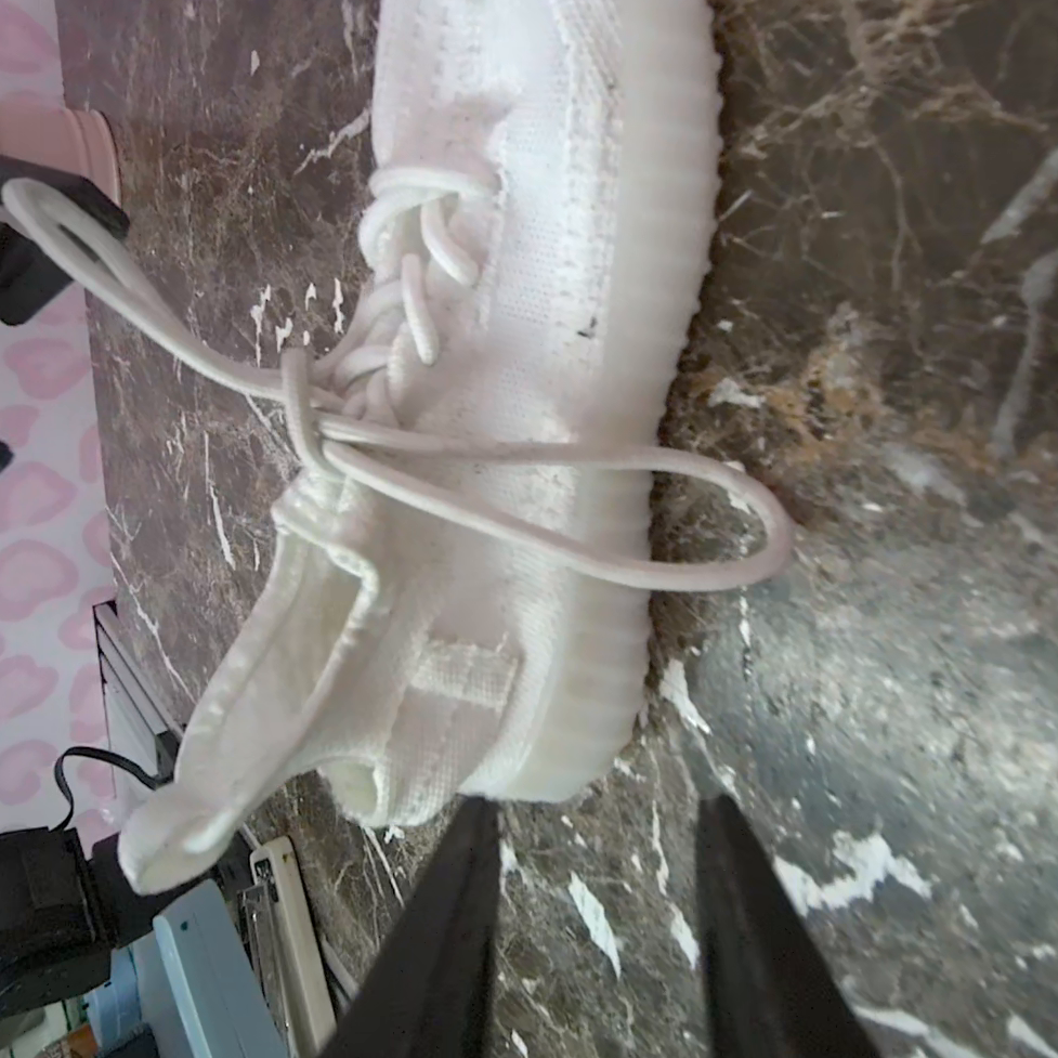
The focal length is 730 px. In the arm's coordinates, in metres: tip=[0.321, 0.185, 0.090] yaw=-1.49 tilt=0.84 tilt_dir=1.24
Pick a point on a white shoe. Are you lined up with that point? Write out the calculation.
White shoe: at (435, 665)
Where the gripper would land, going straight down: (866, 636)
Error right in the image ≈ -0.072 m
Error up in the image ≈ -0.011 m
Image right, in the arm's axes = (cos(yaw), sin(yaw)) = (cos(-1.49), sin(-1.49)) = (0.081, -0.997)
Image up, in the arm's axes = (-sin(yaw), cos(yaw)) = (0.997, 0.081)
Move = error right × image right + error up × image up = -0.072 × (0.081, -0.997) + (-0.011) × (0.997, 0.081) = (-0.017, 0.071) m
Goal = tip + move = (0.321, 0.185) + (-0.017, 0.071) = (0.304, 0.256) m
Distance to move = √((-0.017)² + 0.071²) = 0.073 m
Lined up (within 0.02 m)? 0.073 ≥ 0.02, so no
